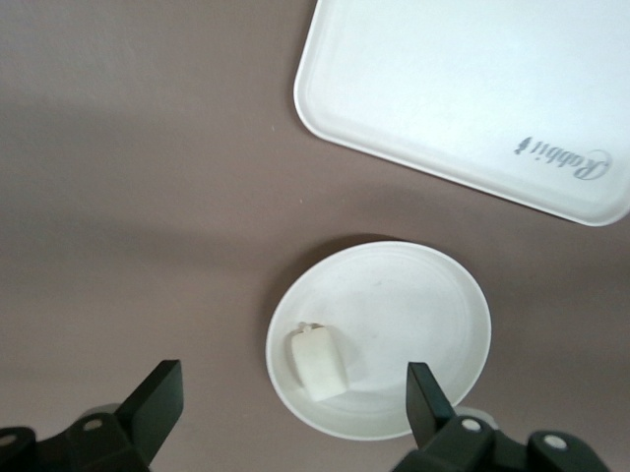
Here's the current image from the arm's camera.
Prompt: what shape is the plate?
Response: round

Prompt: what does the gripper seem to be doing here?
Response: probably picking up or placing the small item on the plate

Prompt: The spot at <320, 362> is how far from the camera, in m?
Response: 0.314 metres.

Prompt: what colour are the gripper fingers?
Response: black

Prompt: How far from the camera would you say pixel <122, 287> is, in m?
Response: 0.319 metres.

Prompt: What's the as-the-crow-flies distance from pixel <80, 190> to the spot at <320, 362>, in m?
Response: 0.233 metres.

